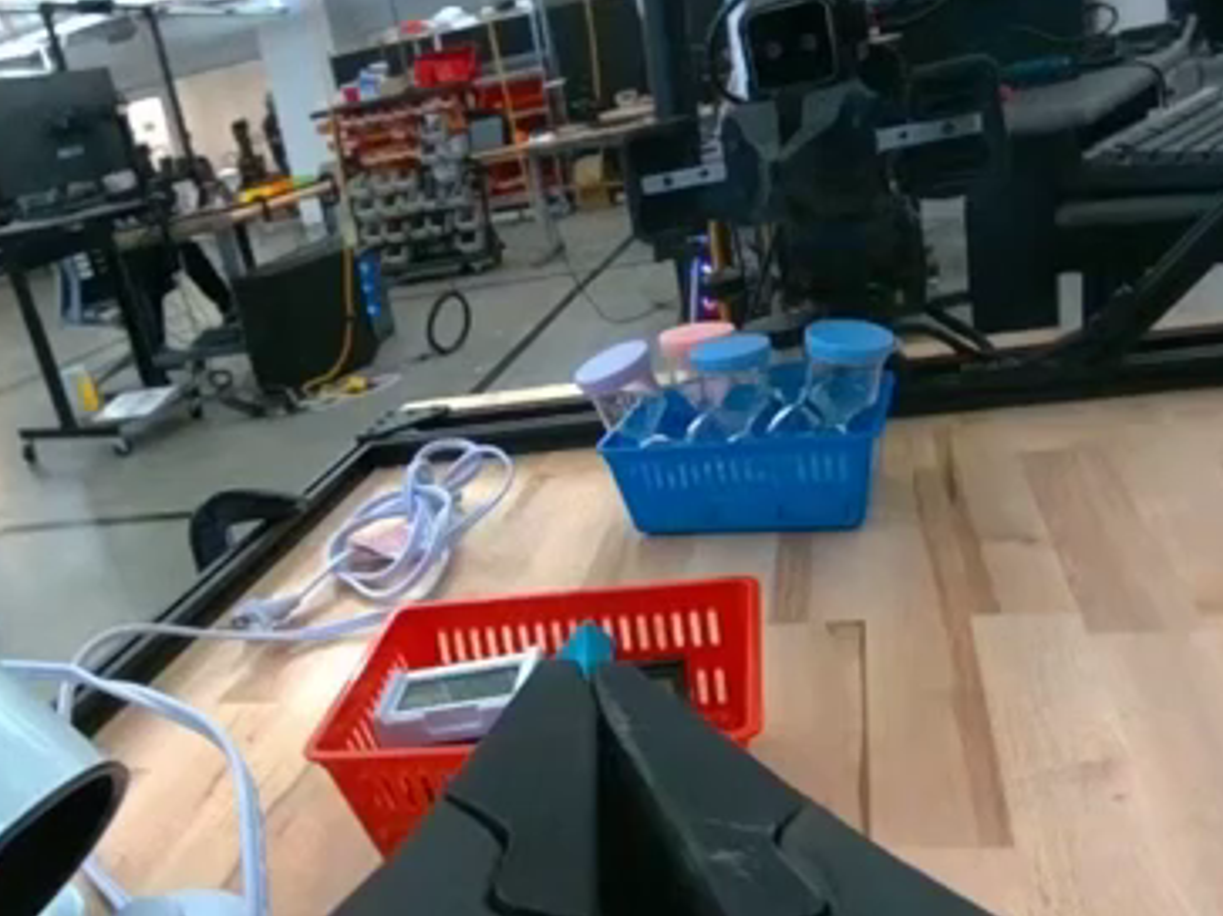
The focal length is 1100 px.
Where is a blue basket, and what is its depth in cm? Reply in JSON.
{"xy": [783, 483], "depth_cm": 58.4}
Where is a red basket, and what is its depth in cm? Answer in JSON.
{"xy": [685, 621], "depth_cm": 43.4}
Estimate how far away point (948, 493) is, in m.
0.600
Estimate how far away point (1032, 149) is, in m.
0.946
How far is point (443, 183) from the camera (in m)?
5.112
